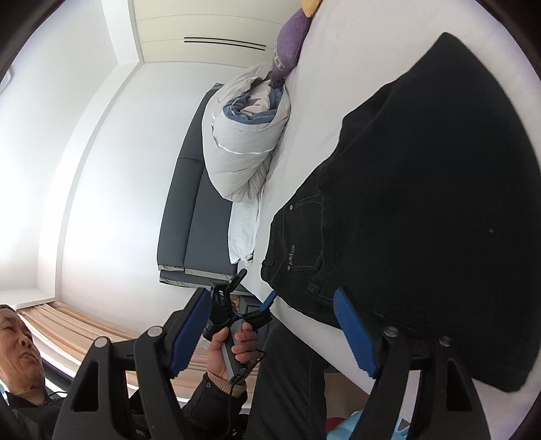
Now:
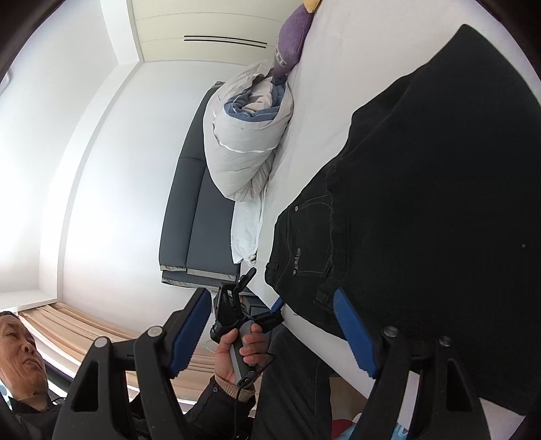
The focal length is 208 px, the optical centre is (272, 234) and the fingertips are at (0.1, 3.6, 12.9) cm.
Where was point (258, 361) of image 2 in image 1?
[249, 358]
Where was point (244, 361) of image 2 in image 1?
[236, 358]
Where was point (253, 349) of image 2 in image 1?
[244, 347]
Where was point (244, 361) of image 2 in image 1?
[236, 359]
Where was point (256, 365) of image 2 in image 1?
[247, 362]
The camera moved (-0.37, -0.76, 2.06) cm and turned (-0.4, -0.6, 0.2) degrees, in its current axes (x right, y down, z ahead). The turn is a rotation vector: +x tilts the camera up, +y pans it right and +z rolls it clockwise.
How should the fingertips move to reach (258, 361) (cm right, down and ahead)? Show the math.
Same point in image 1: (249, 358)
Lens distortion: too large to triangulate
Depth by eye ≈ 31.5 cm
Right of the camera ≈ -2.5 cm
Down from the camera ≈ 22.2 cm
From the fingertips = (right, down, depth) − fingertips = (-2.5, 22.2, 31.5) − (0.1, 3.6, 12.9) = (-2.6, 18.6, 18.6) cm
Between the fingers? no
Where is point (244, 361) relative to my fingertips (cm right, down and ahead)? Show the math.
Same point in image 1: (236, 358)
Lens distortion: too large to triangulate
Depth by eye ≈ 31.4 cm
Right of the camera ≈ -4.8 cm
Down from the camera ≈ 22.2 cm
From the fingertips = (right, down, depth) − fingertips = (-4.8, 22.2, 31.4) − (0.1, 3.6, 12.9) = (-4.9, 18.6, 18.5) cm
Between the fingers? no
